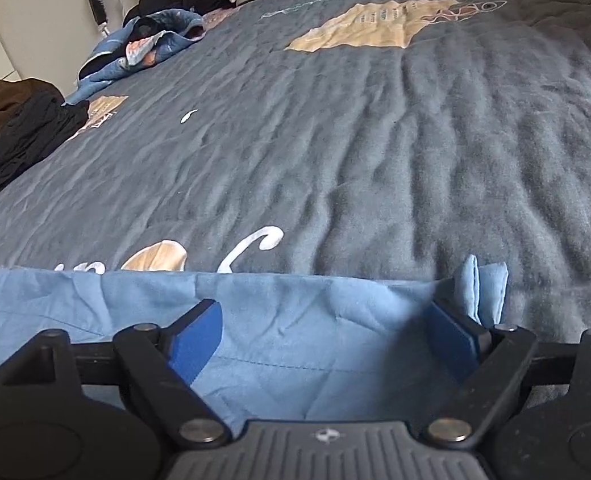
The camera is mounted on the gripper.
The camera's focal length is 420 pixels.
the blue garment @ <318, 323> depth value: 0.151 m
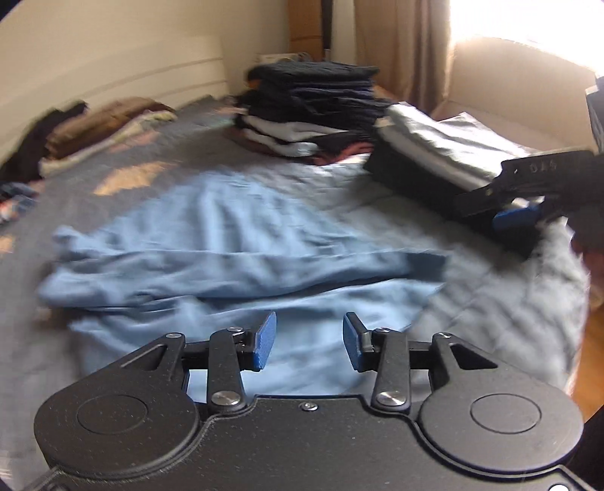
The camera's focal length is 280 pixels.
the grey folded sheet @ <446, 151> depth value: 0.364 m
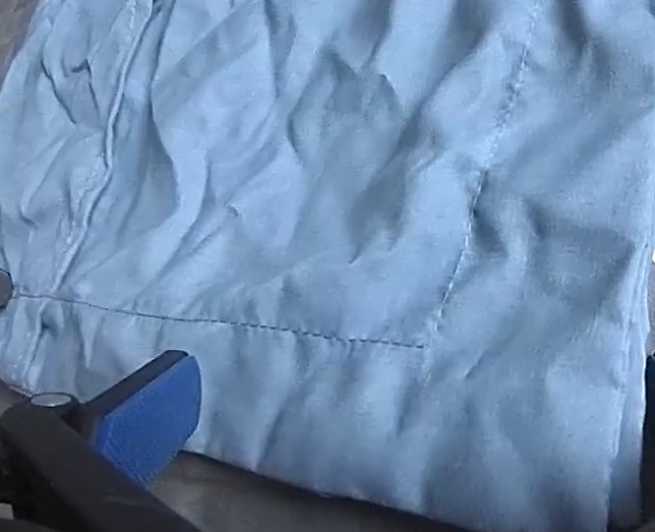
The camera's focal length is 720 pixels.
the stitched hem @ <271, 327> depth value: 0.183 m
